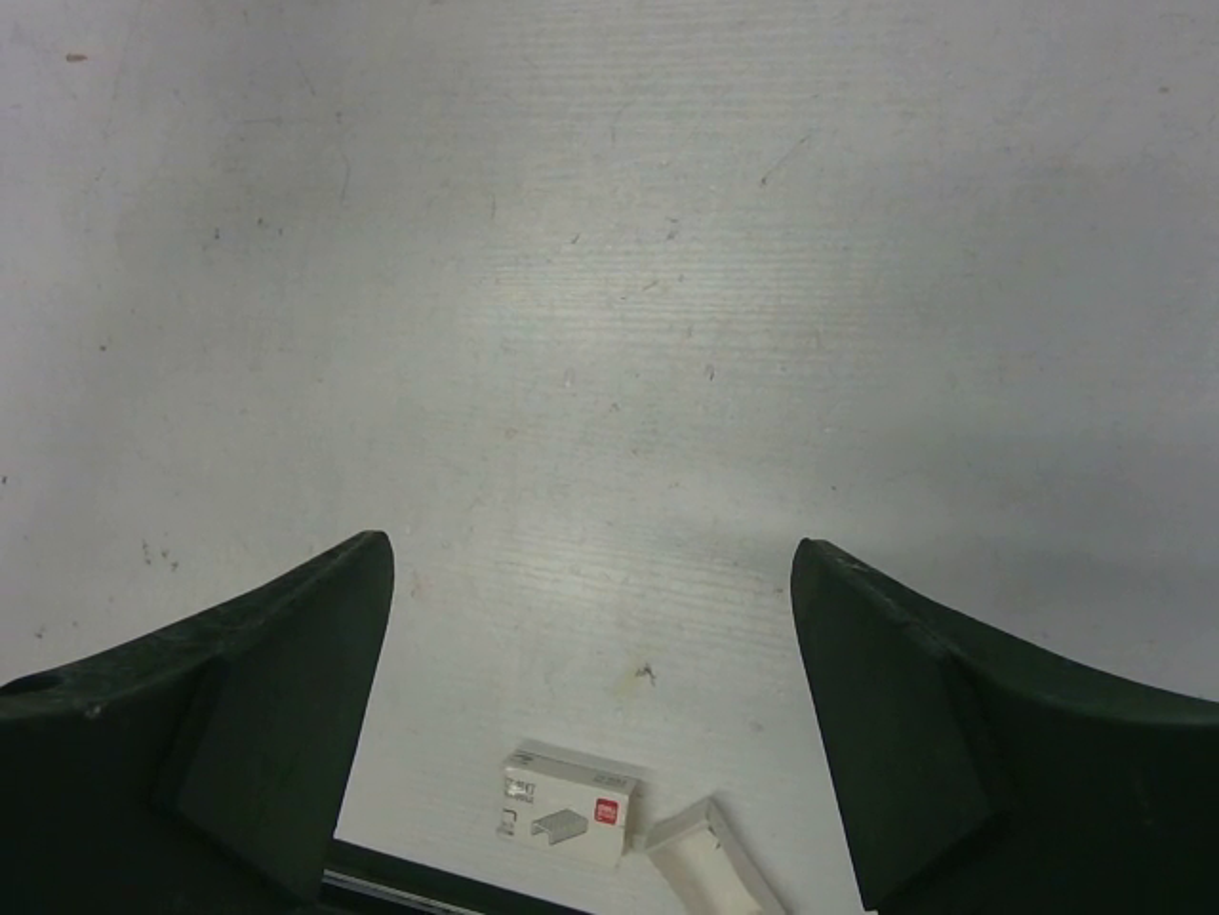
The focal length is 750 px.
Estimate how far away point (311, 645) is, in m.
0.107
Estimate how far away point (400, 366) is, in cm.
30.5
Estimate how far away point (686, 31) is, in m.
0.260
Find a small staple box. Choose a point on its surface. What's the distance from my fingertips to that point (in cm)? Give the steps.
Where the fingertips would meet: at (591, 549), depth ≈ 14.9 cm
Small staple box: at (564, 809), depth ≈ 28.3 cm
Ahead = object depth − fingertip depth = 28.3 − 14.9 = 13.4 cm
Right of the fingertips ≈ -1.3 cm
Down from the fingertips ≈ 11.6 cm
Straight-line distance = √(ahead² + right² + down²) = √(13.4² + (-1.3)² + 11.6²) = 17.8 cm
